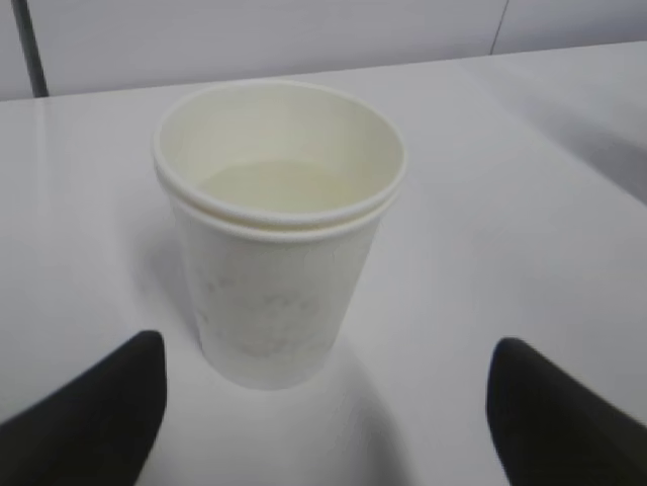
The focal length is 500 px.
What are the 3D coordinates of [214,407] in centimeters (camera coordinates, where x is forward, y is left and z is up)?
(17.1, 3.7, -6.2)

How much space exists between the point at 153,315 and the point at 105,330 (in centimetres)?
1.8

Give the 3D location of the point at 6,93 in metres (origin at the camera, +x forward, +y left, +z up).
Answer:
(0.311, 0.197, 0.082)

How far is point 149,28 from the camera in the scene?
0.33m

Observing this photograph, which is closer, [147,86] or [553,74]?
[147,86]

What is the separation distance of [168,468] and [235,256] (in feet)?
0.24

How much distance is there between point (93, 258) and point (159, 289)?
34 millimetres

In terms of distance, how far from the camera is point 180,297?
20.6 centimetres

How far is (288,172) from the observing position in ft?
0.60

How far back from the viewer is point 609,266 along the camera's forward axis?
254mm

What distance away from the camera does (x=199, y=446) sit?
15.9cm

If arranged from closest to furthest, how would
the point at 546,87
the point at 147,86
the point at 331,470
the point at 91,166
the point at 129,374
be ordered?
the point at 129,374, the point at 331,470, the point at 91,166, the point at 147,86, the point at 546,87

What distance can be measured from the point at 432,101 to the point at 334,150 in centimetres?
23.2

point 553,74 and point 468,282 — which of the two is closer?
point 468,282

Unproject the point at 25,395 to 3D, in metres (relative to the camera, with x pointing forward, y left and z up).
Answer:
(0.165, 0.098, -0.056)

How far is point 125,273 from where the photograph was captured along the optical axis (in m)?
0.21

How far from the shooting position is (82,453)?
0.07 metres

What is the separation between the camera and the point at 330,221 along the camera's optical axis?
0.13 metres

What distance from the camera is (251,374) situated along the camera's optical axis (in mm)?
173

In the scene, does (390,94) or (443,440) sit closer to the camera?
(443,440)

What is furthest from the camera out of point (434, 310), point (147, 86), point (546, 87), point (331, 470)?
point (546, 87)

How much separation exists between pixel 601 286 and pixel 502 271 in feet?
0.16
